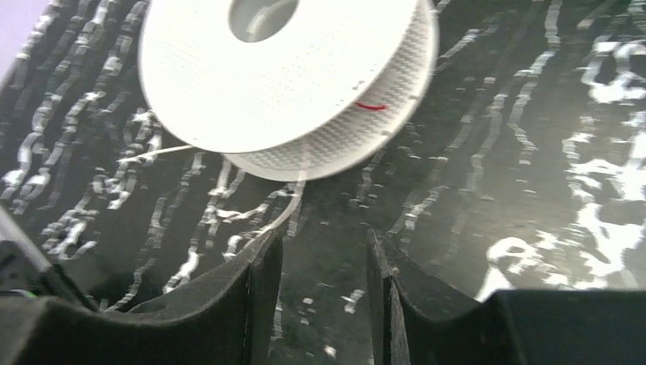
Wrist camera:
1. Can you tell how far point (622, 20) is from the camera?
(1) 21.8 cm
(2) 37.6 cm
(1) 21.8 cm
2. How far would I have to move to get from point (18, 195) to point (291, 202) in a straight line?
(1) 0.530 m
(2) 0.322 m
(2) 0.322 m
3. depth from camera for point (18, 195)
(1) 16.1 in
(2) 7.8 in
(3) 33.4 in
(1) 16.1 in
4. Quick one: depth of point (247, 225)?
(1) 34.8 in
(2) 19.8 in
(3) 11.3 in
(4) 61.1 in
(3) 11.3 in
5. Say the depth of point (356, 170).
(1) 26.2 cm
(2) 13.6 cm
(1) 26.2 cm
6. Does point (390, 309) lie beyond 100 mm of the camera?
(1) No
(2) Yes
(1) No
